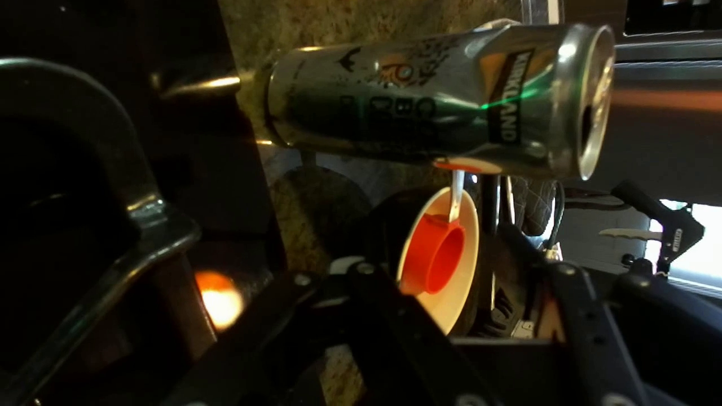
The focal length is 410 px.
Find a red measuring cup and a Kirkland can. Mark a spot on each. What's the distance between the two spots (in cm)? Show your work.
Red measuring cup: pixel (419, 253), depth ≈ 26.7 cm
Kirkland can: pixel (405, 106), depth ≈ 16.6 cm
Gap across the image ≈ 7.3 cm
Depth gap = 26.7 - 16.6 = 10.1 cm
Distance = √(gap across the image² + depth gap²) = √(7.3² + 10.1²) = 12.5 cm
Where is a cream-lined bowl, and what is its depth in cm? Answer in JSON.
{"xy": [448, 308], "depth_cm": 30.3}
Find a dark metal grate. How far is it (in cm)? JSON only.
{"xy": [166, 225], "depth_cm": 14.0}
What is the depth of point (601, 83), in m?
0.144
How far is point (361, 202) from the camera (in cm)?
30.1
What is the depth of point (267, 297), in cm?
10.9
